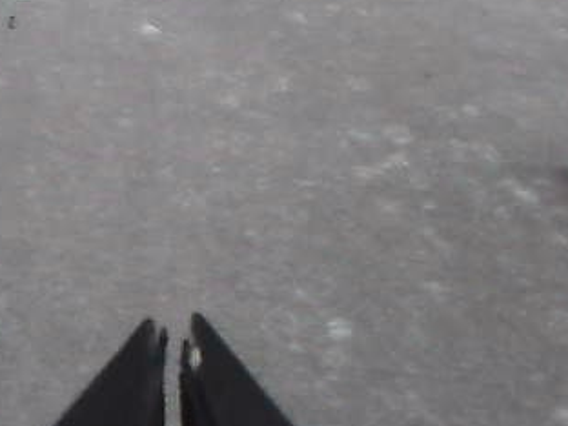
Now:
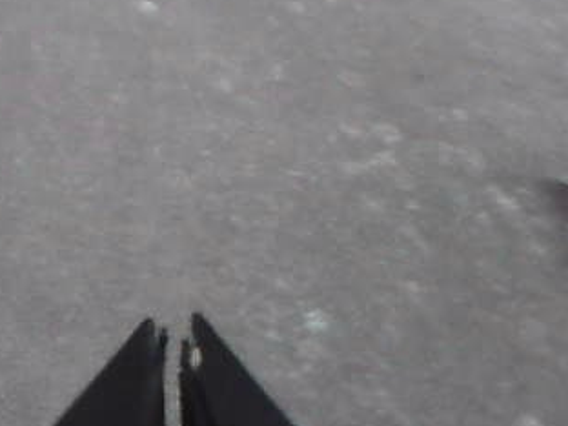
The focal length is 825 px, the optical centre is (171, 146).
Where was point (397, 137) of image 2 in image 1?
[409, 138]
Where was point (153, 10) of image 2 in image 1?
[155, 32]
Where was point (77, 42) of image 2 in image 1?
[81, 71]
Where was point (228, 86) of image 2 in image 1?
[235, 101]
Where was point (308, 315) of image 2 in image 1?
[330, 324]
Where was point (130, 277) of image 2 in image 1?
[148, 300]
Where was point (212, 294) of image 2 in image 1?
[230, 310]
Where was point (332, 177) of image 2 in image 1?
[345, 183]
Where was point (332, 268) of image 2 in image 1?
[351, 275]
